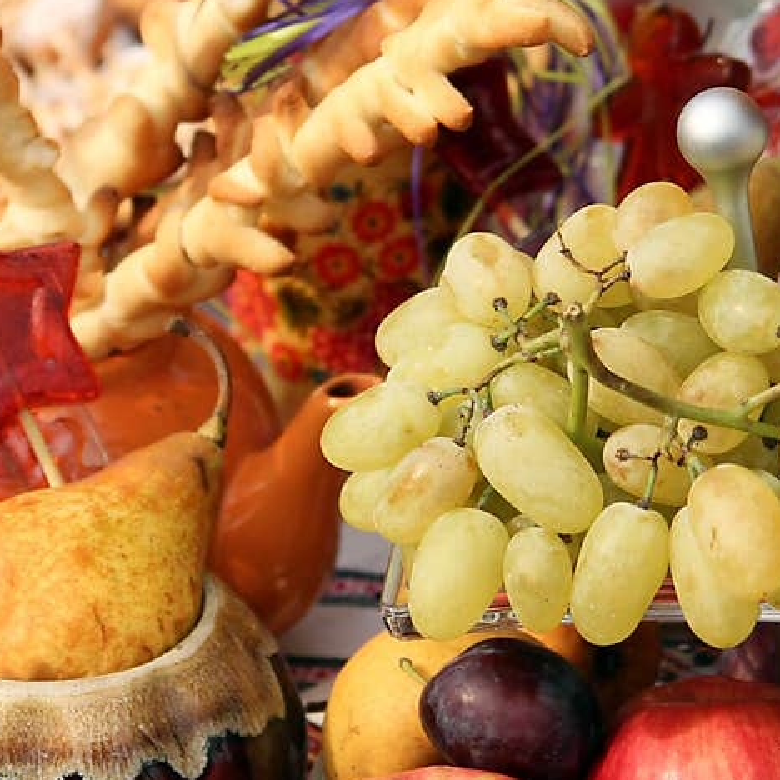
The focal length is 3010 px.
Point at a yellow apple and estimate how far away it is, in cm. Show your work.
Location: (394, 700)
Edge pixels: (322, 750), (569, 625)
Size in pixels = √((569 − 322)² + (750 − 625)²) = 277 px
Physical size ≈ 7.7 cm
Depth = focal length × physical size / size in pixels = 3010 × 7.7 / 277 = 83.7 cm
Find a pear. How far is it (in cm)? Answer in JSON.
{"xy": [87, 562], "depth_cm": 81.0}
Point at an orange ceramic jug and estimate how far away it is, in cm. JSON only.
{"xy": [130, 409], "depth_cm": 89.6}
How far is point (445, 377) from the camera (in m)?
0.777
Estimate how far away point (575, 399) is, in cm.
76.0
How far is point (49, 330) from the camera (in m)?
0.857
